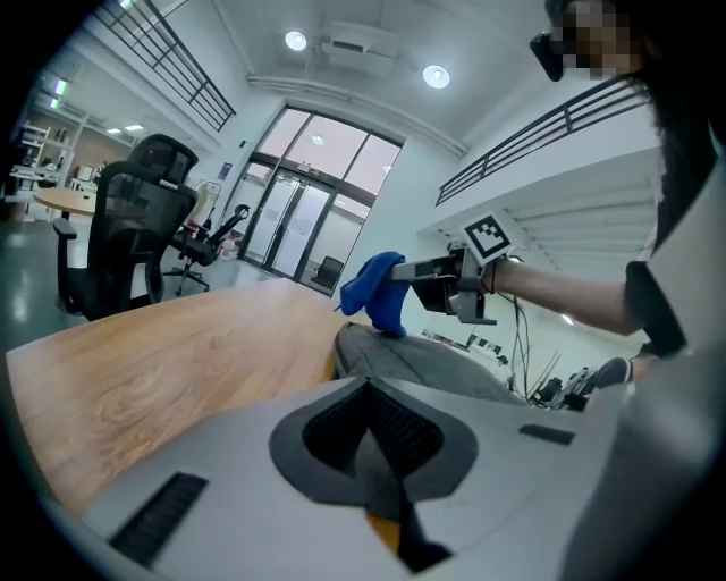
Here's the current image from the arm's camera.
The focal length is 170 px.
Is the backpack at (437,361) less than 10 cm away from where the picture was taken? no
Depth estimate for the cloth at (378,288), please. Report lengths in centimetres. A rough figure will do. 29 cm
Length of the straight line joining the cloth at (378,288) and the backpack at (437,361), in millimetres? 150 mm
